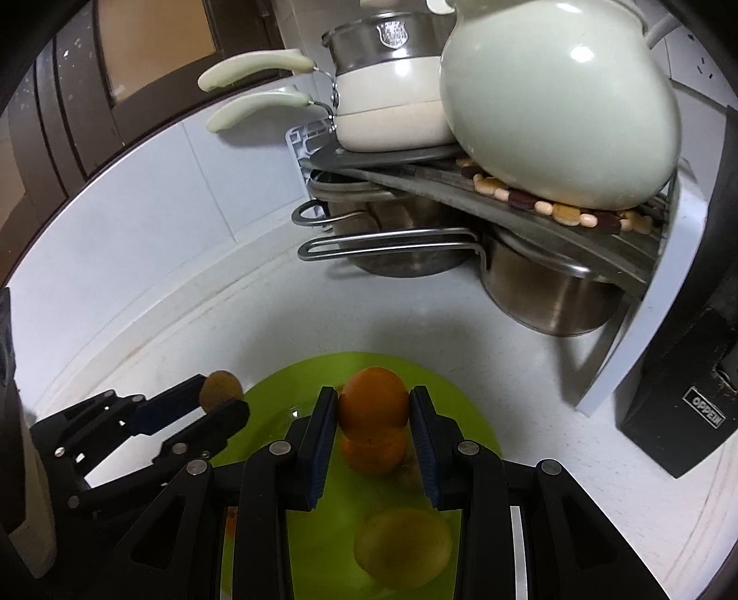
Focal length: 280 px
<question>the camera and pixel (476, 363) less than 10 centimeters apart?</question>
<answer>No.</answer>
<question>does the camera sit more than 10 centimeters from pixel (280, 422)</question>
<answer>Yes.</answer>
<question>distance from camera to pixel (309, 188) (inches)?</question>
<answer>10.8 inches.</answer>
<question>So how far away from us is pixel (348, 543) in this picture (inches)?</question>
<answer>5.4 inches.</answer>
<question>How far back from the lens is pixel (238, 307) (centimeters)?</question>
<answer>33.6 centimeters.</answer>
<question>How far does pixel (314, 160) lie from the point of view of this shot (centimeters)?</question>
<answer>27.8 centimeters.</answer>
